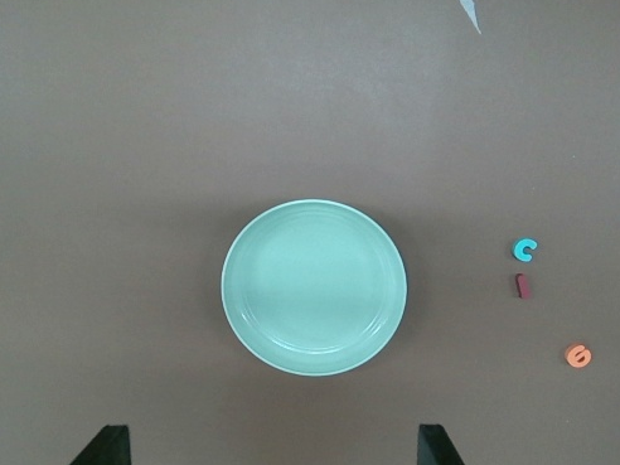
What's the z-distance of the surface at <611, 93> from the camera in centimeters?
approx. 49.1 centimeters
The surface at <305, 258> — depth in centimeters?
approx. 53.4 centimeters
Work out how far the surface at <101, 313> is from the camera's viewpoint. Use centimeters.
approx. 56.3 centimeters
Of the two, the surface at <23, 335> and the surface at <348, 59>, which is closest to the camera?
the surface at <348, 59>
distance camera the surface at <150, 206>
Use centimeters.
approx. 53.6 centimeters
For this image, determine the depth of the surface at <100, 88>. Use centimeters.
approx. 51.4 centimeters
